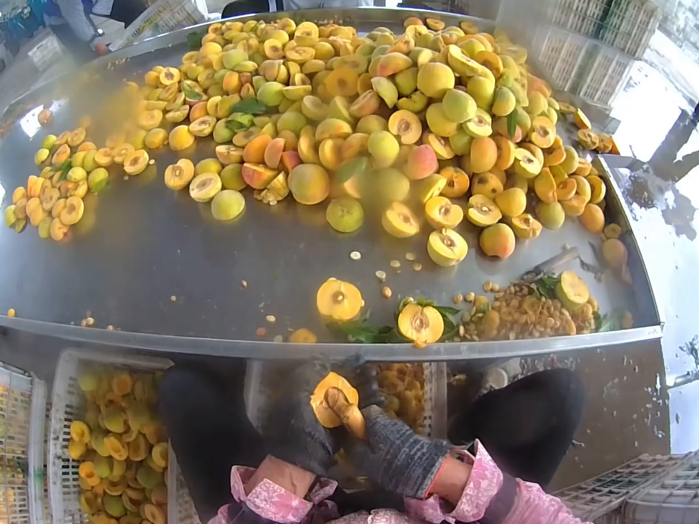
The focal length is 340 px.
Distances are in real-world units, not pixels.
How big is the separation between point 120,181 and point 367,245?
58.4 centimetres

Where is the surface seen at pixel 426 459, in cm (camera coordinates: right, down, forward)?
(7.5, 18.5, 28.0)

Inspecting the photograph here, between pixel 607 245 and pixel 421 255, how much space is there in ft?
1.30

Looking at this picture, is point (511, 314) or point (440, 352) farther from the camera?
point (511, 314)

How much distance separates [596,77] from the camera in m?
0.92

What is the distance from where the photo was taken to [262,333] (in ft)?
1.54

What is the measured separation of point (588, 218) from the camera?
21.91 inches

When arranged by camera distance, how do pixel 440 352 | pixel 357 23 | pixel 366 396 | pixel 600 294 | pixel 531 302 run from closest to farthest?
pixel 366 396 < pixel 440 352 < pixel 531 302 < pixel 600 294 < pixel 357 23

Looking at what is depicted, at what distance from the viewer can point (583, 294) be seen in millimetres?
445

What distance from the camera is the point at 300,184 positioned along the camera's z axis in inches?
20.71

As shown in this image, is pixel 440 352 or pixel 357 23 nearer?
pixel 440 352

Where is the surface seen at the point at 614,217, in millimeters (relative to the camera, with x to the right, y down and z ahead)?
(568, -104, 568)

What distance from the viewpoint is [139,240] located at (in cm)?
56.3

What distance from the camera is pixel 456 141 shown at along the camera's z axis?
1.770 feet

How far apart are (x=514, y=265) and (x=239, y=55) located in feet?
2.53

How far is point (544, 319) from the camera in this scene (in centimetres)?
43.3

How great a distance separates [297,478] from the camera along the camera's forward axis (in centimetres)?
28.5

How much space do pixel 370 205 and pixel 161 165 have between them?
1.575 feet

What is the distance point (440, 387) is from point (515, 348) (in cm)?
19.3

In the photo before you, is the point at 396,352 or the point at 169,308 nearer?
the point at 396,352

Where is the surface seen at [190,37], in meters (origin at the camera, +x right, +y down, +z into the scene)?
(-0.561, -0.833, 0.953)

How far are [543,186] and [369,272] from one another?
1.153 ft

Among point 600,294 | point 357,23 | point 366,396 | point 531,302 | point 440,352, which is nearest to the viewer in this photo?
point 366,396
